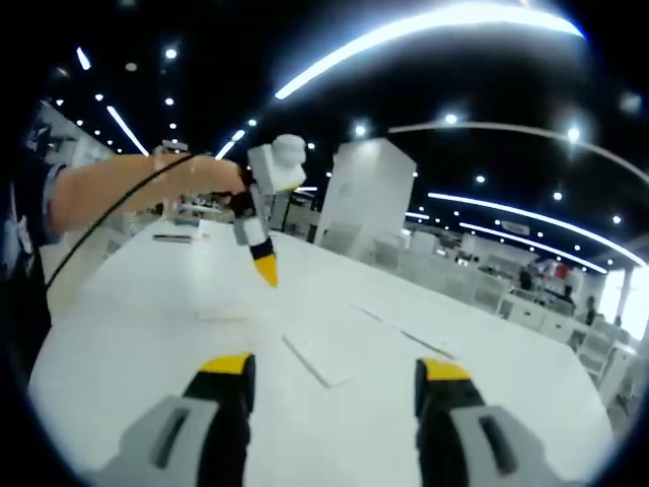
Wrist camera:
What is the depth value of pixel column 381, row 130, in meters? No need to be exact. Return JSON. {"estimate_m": 2.95}
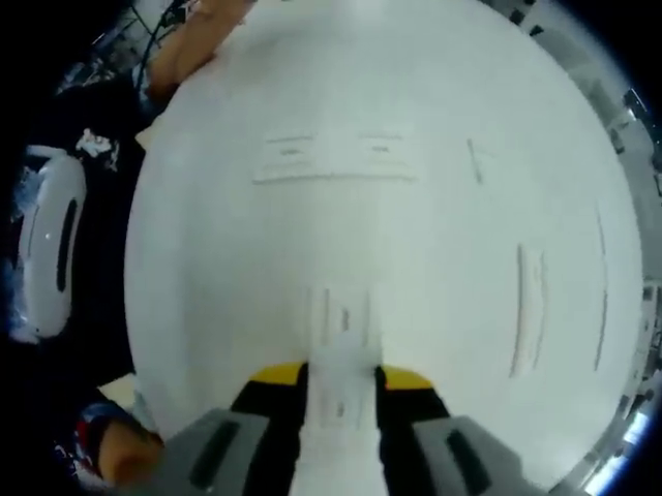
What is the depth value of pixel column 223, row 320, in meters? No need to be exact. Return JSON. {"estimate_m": 0.13}
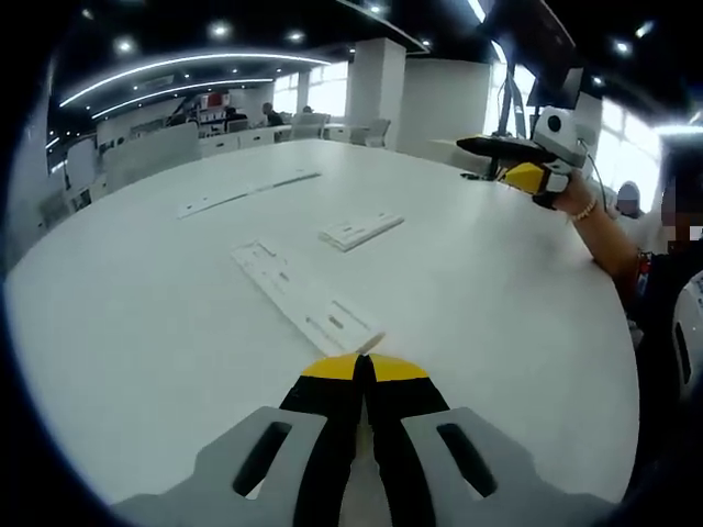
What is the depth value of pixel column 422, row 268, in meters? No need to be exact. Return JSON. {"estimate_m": 0.21}
